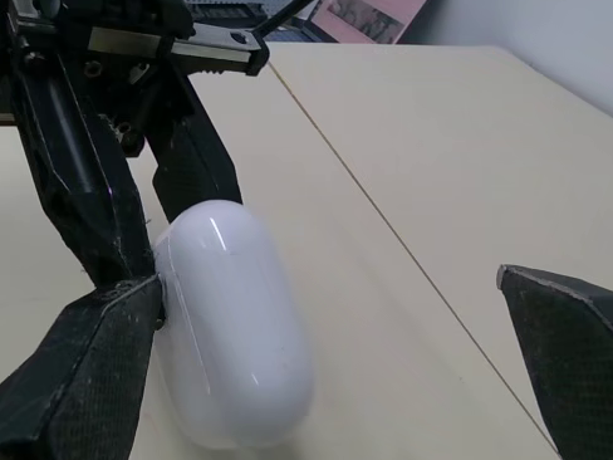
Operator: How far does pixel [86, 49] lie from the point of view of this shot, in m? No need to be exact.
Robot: Approximately 0.12 metres
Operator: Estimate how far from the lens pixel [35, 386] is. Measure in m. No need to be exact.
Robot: Approximately 0.06 metres
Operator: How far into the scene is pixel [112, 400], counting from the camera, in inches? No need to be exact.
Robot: Approximately 3 inches
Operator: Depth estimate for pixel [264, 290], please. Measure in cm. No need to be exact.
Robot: Approximately 10 centimetres
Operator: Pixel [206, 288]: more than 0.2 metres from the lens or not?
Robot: Nope
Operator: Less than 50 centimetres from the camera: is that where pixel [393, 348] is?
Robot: Yep
